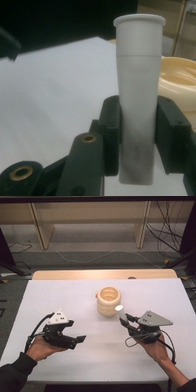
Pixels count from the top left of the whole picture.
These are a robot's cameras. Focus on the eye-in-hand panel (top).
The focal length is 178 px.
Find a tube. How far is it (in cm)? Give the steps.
Position in the image: (138, 98)
Edges: (139, 14), (139, 184)
Size in the image = 184 - 14 = 170 px
Actual size ~ 8.5 cm
Distance from the camera = focal length * actual size / size in the image = 178 * 8.5 / 170 = 8.9 cm
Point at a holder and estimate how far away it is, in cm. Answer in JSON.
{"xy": [188, 87], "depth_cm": 20.4}
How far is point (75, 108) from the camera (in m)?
0.31
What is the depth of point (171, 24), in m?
1.59
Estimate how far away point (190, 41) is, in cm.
157.9
